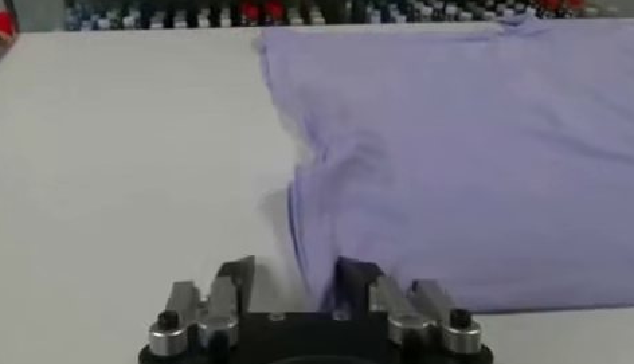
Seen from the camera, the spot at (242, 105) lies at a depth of 0.415 meters.
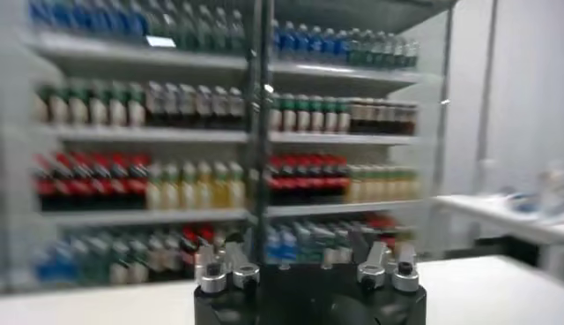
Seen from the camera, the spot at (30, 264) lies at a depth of 1.181 meters.
